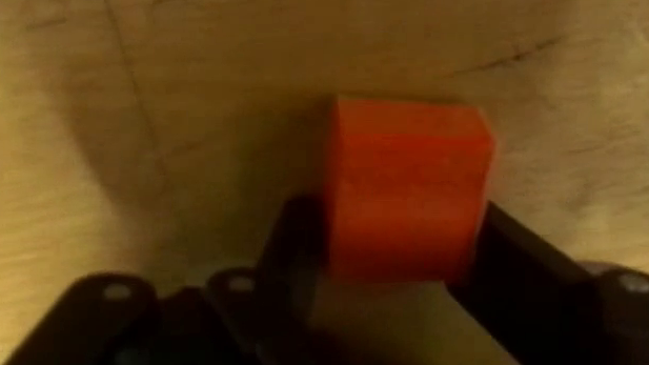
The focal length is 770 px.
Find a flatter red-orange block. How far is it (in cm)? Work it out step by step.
Location: (411, 147)
Edge pixels: (402, 281), (414, 102)
Apparent size = sqrt((414 - 402)**2 + (281 - 102)**2) = 179 px
True size ~ 3.3 cm
Distance = focal length * true size / apparent size = 770 * 3.3 / 179 = 14.2 cm
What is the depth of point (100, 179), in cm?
15.9
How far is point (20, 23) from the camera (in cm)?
14.1
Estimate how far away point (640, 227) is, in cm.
16.7
